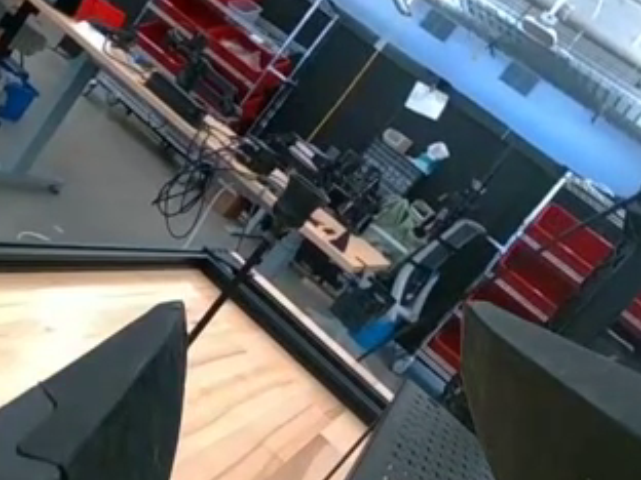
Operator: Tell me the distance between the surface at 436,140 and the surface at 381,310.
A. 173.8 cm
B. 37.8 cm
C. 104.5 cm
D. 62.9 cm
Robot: A
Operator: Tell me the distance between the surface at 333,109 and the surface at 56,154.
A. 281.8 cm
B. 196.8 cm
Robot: B
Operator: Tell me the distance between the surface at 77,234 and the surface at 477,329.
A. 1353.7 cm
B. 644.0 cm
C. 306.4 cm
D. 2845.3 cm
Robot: C
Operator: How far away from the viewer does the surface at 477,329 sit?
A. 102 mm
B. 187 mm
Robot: A
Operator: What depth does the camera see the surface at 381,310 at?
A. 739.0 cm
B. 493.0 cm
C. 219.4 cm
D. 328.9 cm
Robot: D
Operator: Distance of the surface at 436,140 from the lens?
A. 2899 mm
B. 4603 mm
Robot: B
